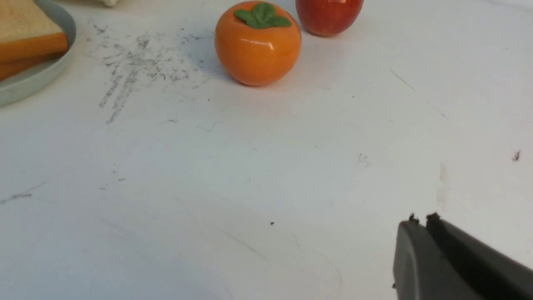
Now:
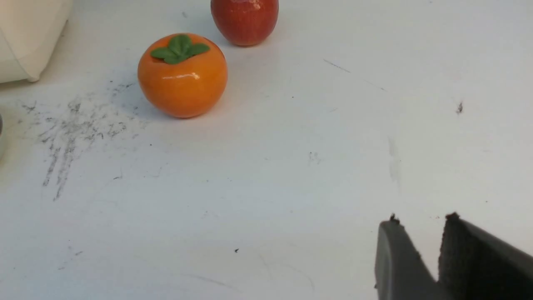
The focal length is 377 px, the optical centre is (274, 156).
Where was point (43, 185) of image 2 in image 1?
[99, 105]
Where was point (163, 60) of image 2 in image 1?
[245, 22]
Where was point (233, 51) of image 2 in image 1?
[305, 36]
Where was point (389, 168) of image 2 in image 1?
[435, 193]
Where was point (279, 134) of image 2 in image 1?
[333, 127]
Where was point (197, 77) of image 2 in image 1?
[272, 48]
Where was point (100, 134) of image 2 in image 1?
[163, 75]
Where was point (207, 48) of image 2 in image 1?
[289, 23]
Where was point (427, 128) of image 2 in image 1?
[480, 166]
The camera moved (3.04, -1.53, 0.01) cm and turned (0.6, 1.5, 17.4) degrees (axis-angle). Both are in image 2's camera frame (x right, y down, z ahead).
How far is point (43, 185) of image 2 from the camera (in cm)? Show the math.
Same point in image 1: (99, 105)
Lens distortion: small
Corrected for the turn = (99, 105) rotated by (-0.6, -1.5, -17.4) degrees = (80, 165)
Parallax in x = 80 − 43 = 37 px
Pixels from centre = 80 − 274 = -194 px
Depth = (focal length × move right − pixels from centre × move ahead) / parallax = (377 × 3.04 − (-194) × 0.01) / 37 = (1146.08 − (-1.94)) / 37 = 1148.02 / 37 = 31.0 cm
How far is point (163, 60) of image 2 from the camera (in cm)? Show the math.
Same point in image 1: (245, 22)
Lens distortion: small
Corrected for the turn = (245, 22) rotated by (-0.6, -1.5, -17.4) degrees = (197, 42)
Parallax in x = 197 − 163 = 34 px
Pixels from centre = 197 − 274 = -77 px
Depth = (focal length × move right − pixels from centre × move ahead) / parallax = (377 × 3.04 − (-77) × 0.01) / 34 = (1146.08 − (-0.77)) / 34 = 1146.85 / 34 = 33.7 cm
